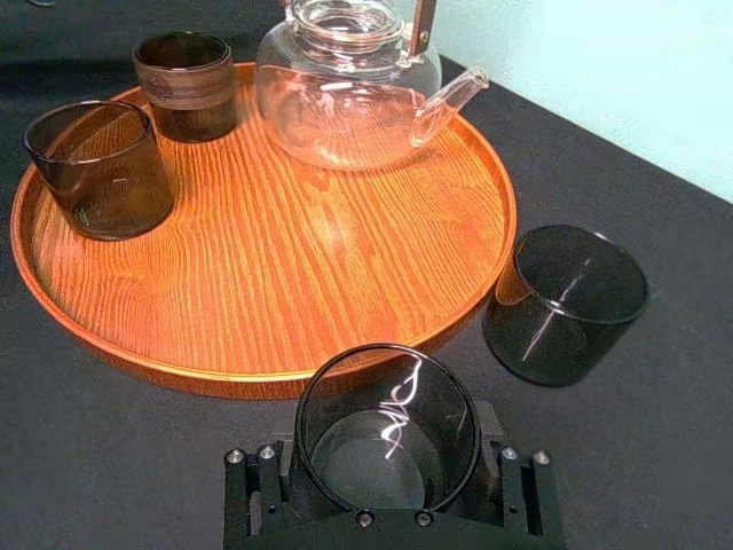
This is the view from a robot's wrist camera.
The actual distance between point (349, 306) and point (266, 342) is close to 5.1 centimetres.
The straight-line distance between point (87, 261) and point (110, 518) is 15.1 centimetres.
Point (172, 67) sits 36.3 centimetres from the camera.
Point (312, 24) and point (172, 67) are 13.8 centimetres apart.
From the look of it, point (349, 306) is 26.0 centimetres from the camera.
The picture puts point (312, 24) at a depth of 29.9 centimetres.
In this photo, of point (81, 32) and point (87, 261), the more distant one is point (81, 32).
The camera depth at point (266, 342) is 24.0 centimetres.
